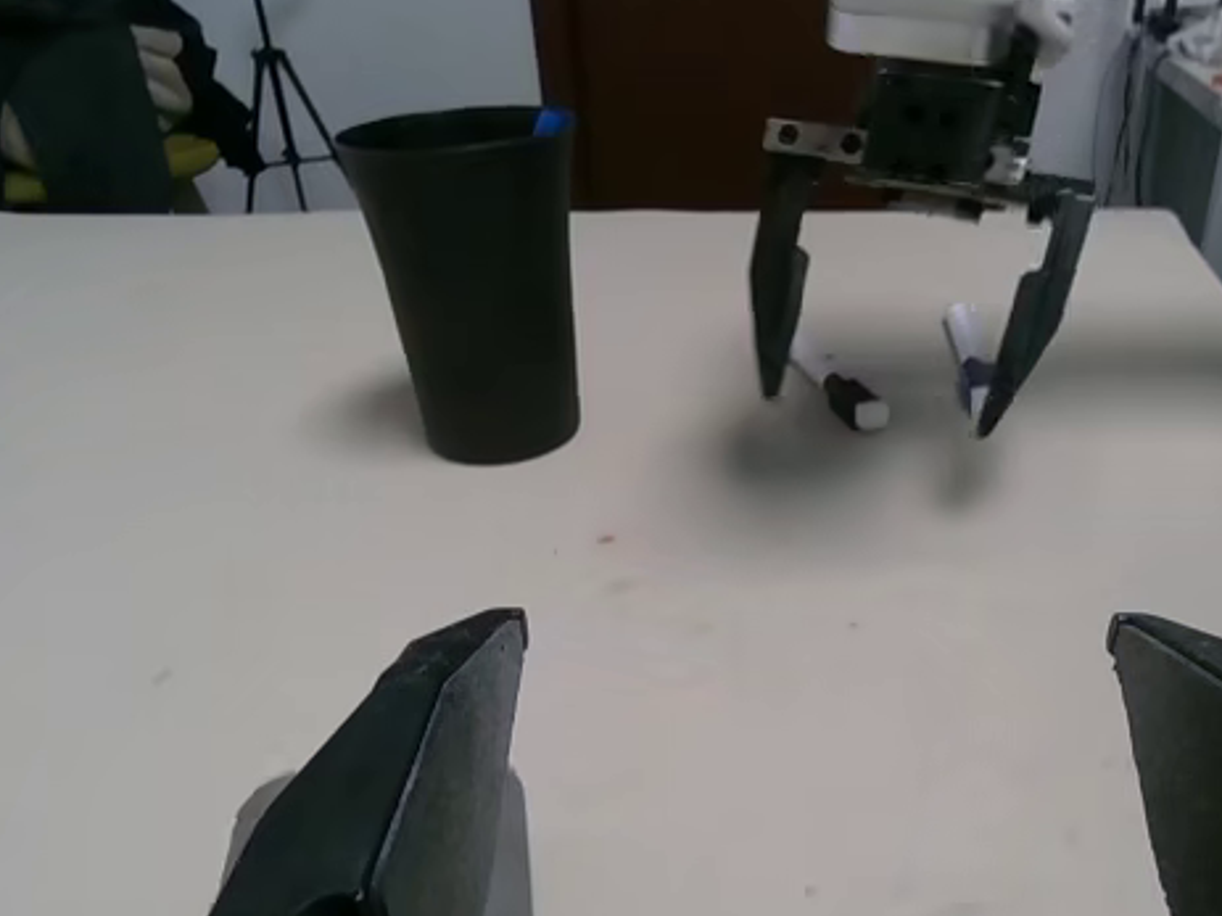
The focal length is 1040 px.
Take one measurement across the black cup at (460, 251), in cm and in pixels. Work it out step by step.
Actual span: about 13.2 cm
Edges: (452, 112), (474, 463)
Apparent span = sqrt((474 - 452)^2 + (463 - 112)^2) = 352 px
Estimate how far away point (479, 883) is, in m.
0.099
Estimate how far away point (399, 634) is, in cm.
29.7
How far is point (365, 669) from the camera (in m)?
0.284
